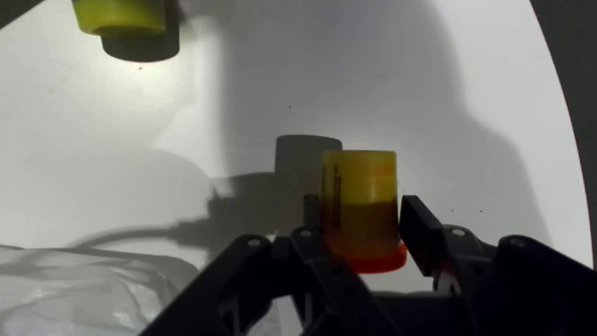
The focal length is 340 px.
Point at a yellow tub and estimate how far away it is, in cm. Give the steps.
Pixel: (359, 181)
Edge pixels: (354, 150), (367, 272)
Apparent size = √((367 - 354)² + (272 - 150)²) = 123 px
Actual size ≈ 5.7 cm
Depth = focal length · actual size / apparent size = 340 · 5.7 / 123 = 15.8 cm
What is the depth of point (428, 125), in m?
0.226
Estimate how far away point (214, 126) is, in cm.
19.6
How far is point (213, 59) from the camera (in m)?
0.193
